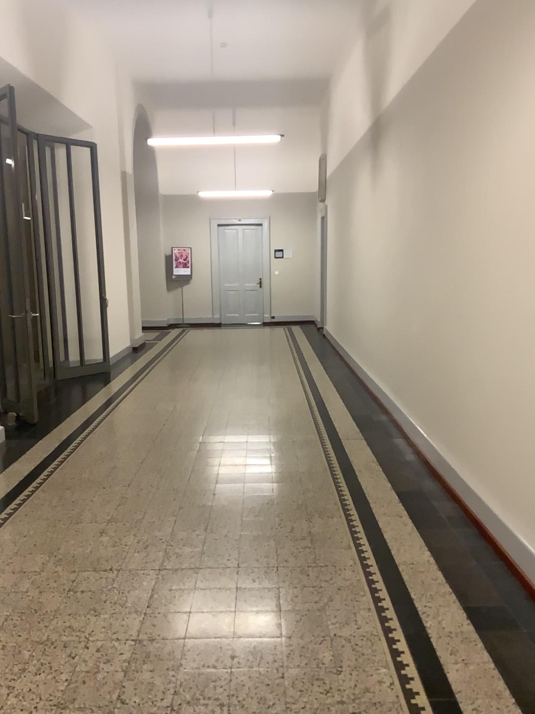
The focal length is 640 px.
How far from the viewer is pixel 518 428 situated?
3073mm

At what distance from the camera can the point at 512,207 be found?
316 cm

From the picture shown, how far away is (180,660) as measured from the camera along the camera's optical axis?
2499mm

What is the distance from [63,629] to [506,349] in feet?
8.01

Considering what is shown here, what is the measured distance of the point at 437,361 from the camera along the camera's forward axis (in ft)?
15.2

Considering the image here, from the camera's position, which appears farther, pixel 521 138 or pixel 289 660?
pixel 521 138

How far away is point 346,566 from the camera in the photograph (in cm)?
322

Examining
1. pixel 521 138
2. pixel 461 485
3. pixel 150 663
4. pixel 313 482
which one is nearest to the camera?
pixel 150 663

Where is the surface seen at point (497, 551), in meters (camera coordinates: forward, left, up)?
(3.33, -1.19, -1.01)

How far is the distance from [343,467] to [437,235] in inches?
71.1

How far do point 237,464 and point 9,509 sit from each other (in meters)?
1.61

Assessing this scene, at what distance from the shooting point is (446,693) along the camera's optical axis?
90.7 inches

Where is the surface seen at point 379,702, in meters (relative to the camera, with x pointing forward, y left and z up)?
(2.27, -0.40, -1.22)

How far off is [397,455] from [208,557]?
2144 millimetres

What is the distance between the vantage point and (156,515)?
387cm

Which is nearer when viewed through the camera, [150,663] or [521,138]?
[150,663]

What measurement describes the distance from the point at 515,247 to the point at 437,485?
1.86 meters

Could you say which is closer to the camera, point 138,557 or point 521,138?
point 521,138

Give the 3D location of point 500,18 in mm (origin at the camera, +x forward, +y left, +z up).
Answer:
(3306, -1214, 1766)

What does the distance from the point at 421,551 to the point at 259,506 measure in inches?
42.4

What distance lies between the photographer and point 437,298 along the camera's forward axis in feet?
15.1

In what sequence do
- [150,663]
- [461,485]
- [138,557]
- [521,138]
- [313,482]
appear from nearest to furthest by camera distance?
[150,663] → [521,138] → [138,557] → [461,485] → [313,482]

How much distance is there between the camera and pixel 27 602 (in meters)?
2.93
